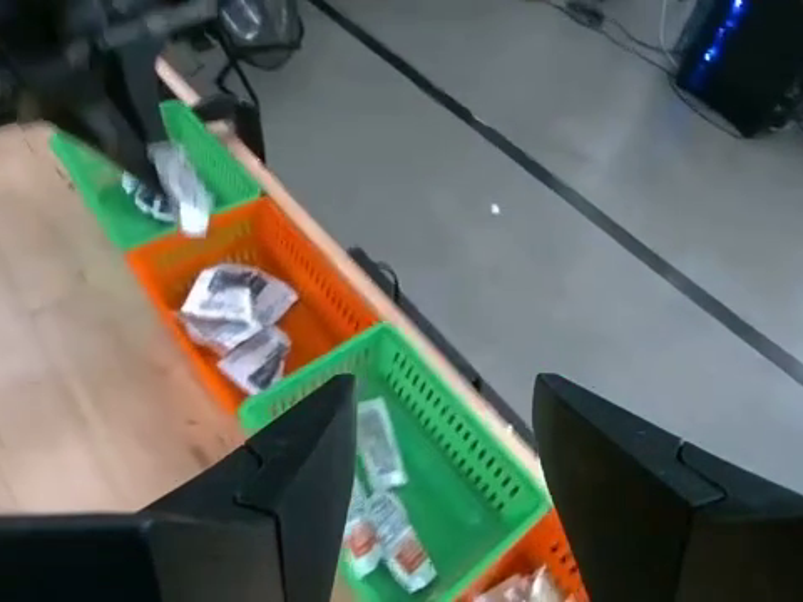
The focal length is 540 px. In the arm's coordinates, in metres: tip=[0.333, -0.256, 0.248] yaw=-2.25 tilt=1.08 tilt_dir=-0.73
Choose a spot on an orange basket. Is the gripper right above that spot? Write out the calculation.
Orange basket: pixel (255, 239)
Going straight down, the gripper lands: below the picture
Offset right in the picture ≈ -0.112 m
Offset up in the picture ≈ 0.266 m
Picture right, in the arm's axes = (cos(yaw), sin(yaw)) = (cos(-2.25), sin(-2.25)) = (-0.628, -0.778)
Picture up, in the arm's axes = (-sin(yaw), cos(yaw)) = (0.778, -0.628)
Move = offset right · picture right + offset up · picture up = -0.112 · (-0.628, -0.778) + 0.266 · (0.778, -0.628) = (0.277, -0.080) m
New position = tip + move = (0.333, -0.256) + (0.277, -0.080) = (0.610, -0.336) m
Length of the move = √(0.277² + (-0.080)²) = 0.288 m
Lined up (within 0.02 m)? 0.288 ≥ 0.02, so no
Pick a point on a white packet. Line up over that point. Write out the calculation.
White packet: pixel (378, 445)
Going straight down, the gripper lands: below the picture
Offset right in the picture ≈ -0.006 m
Offset up in the picture ≈ 0.106 m
Picture right, in the arm's axes = (cos(yaw), sin(yaw)) = (cos(-2.25), sin(-2.25)) = (-0.628, -0.778)
Picture up, in the arm's axes = (-sin(yaw), cos(yaw)) = (0.778, -0.628)
Move = offset right · picture right + offset up · picture up = -0.006 · (-0.628, -0.778) + 0.106 · (0.778, -0.628) = (0.086, -0.062) m
New position = tip + move = (0.333, -0.256) + (0.086, -0.062) = (0.419, -0.318) m
Length of the move = √(0.086² + (-0.062)²) = 0.106 m
Lined up to begin with (within 0.02 m)? 0.106 ≥ 0.02, so no
